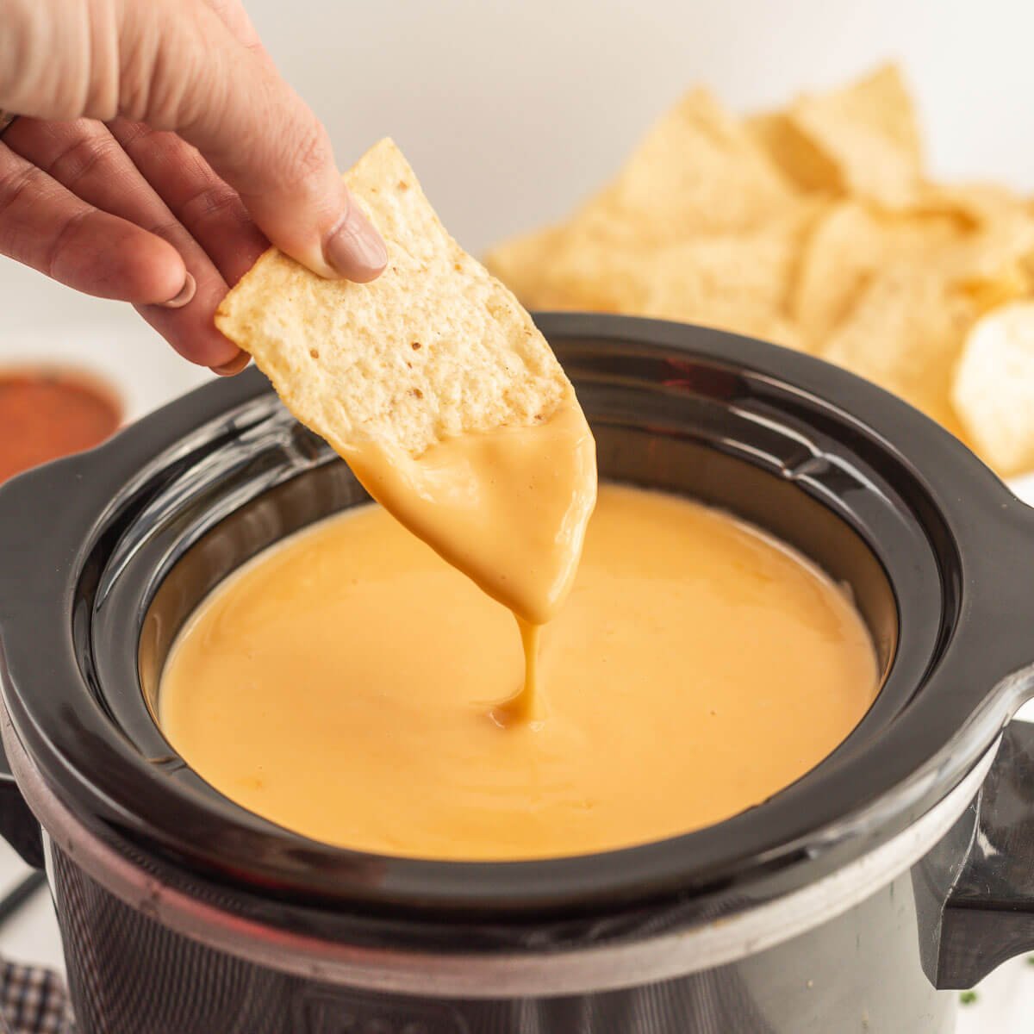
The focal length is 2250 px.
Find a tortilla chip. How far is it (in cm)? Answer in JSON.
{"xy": [396, 332], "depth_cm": 38.8}
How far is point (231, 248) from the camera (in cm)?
41.8
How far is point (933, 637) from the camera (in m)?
0.364
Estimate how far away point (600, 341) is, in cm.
43.9
